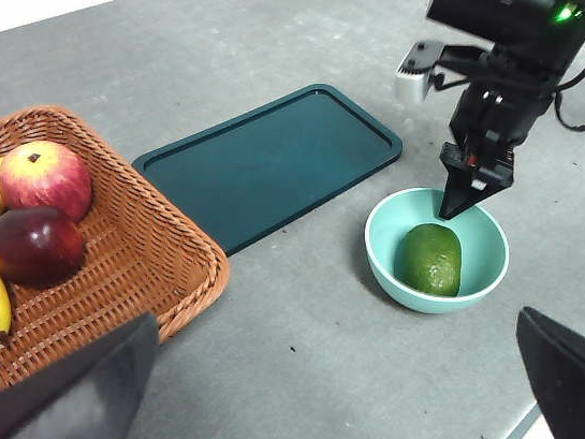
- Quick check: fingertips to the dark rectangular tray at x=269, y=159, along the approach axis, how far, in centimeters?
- 42 centimeters in the pointing direction.
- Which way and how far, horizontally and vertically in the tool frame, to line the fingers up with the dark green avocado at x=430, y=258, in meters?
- The sideways and vertical offset from the gripper's axis to the dark green avocado at x=430, y=258 is 0.08 meters right and 0.11 meters down.
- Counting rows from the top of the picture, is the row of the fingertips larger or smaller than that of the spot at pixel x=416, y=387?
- The row number is smaller for the fingertips.
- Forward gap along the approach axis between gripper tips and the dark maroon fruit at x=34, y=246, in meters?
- 0.24 meters along the approach axis.
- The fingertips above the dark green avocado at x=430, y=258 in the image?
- No.
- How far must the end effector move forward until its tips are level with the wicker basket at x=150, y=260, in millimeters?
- Looks like 279 millimeters.
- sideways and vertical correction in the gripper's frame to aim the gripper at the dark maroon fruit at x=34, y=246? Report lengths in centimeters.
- The in-plane displacement from the gripper axis to the dark maroon fruit at x=34, y=246 amounts to 23 centimeters left and 9 centimeters down.
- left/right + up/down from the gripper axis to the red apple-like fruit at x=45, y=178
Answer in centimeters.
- The sideways and vertical offset from the gripper's axis to the red apple-like fruit at x=45, y=178 is 25 centimeters left and 5 centimeters down.
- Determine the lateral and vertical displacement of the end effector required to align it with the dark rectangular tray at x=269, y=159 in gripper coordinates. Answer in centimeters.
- The alignment correction needed for the dark rectangular tray at x=269, y=159 in the gripper's own frame is 8 centimeters left and 7 centimeters down.
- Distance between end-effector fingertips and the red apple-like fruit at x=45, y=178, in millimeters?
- 379 millimeters.
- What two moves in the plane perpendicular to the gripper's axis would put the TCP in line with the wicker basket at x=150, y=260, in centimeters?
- The alignment correction needed for the wicker basket at x=150, y=260 in the end effector's frame is 17 centimeters left and 12 centimeters down.
